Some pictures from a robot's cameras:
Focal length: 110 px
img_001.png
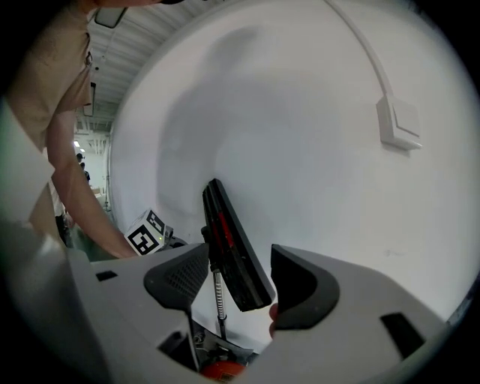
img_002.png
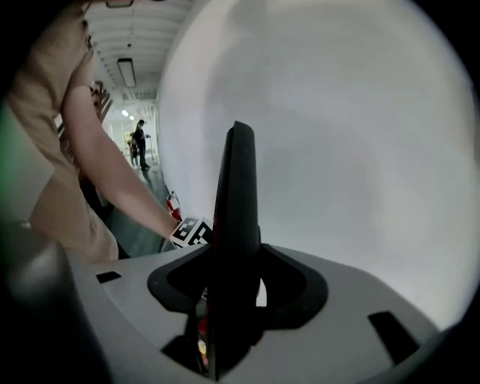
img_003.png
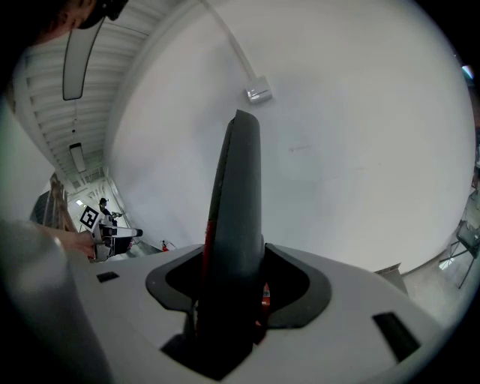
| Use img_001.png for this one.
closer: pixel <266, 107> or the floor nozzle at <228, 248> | The floor nozzle at <228, 248>. |
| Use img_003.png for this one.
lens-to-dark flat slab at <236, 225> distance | 9 cm. |
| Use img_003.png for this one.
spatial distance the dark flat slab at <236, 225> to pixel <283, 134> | 45 cm. |
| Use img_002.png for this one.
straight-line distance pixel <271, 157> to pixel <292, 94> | 12 cm. |
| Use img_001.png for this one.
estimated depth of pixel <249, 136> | 24 cm. |
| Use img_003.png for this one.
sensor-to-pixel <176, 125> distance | 58 cm. |
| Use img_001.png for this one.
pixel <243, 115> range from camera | 24 cm. |
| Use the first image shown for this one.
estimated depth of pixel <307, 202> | 20 cm. |
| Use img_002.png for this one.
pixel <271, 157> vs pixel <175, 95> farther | Pixel <175, 95>. |
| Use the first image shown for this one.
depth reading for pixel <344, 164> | 16 cm. |
